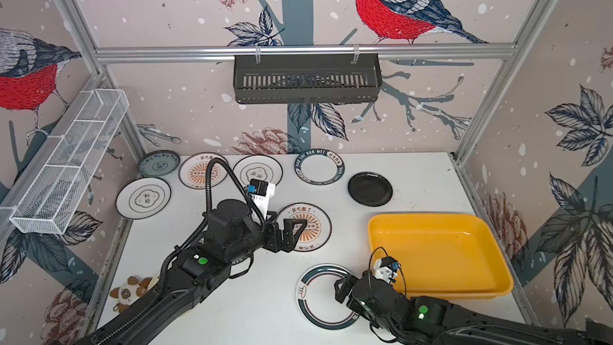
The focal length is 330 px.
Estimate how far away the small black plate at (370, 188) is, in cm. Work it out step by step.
Edges: (350, 178), (391, 199)
Actual size ≈ 14.9 cm
Size in pixels = √((391 - 350)² + (199 - 178)²) = 46 px
Distance from the camera = focal length × actual size / size in pixels = 330 × 14.9 / 46 = 106.9 cm
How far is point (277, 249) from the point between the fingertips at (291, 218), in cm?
11.3
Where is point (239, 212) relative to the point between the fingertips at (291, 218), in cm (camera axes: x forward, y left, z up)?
-17.2, 9.5, 2.8
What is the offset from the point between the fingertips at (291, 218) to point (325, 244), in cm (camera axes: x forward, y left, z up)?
21.9, -10.5, -9.7
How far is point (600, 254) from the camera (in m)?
0.696
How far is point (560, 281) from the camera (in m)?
0.809
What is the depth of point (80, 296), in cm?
89.9
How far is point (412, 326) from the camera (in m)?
0.579
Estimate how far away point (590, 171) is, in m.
0.715
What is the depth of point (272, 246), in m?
0.674
